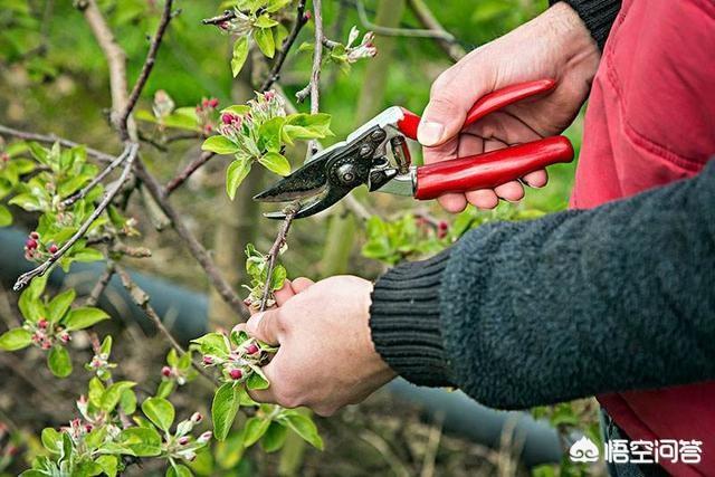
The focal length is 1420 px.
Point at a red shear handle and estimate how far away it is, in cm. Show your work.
Pixel: (491, 168)
Endpoints: (417, 185), (572, 148)
Size in the image = sqrt((572 - 417)**2 + (185 - 148)**2) = 159 px
True size ~ 11.2 cm
Distance from the camera = focal length * true size / size in the image = 1420 * 11.2 / 159 = 100.0 cm
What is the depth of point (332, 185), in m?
0.976
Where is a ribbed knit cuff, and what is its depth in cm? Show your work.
Pixel: (411, 321)
Endpoints: (407, 263), (416, 383)
Size in the image = sqrt((416 - 407)**2 + (383 - 263)**2) = 120 px
True size ~ 7.0 cm
Distance from the camera = focal length * true size / size in the image = 1420 * 7.0 / 120 = 82.8 cm
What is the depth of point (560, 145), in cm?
99.0
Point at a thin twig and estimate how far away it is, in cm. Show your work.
Pixel: (83, 227)
Endpoints: (18, 291), (137, 145)
Size in the image = sqrt((137 - 18)**2 + (291 - 145)**2) = 188 px
True size ~ 12.3 cm
Distance from the camera = focal length * true size / size in the image = 1420 * 12.3 / 188 = 92.9 cm
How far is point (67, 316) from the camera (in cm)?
105.1
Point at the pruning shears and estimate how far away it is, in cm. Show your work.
Pixel: (394, 162)
Endpoints: (254, 198), (564, 137)
Size in the image = sqrt((564 - 254)**2 + (198 - 137)**2) = 316 px
True size ~ 21.9 cm
Distance from the camera = focal length * true size / size in the image = 1420 * 21.9 / 316 = 98.4 cm
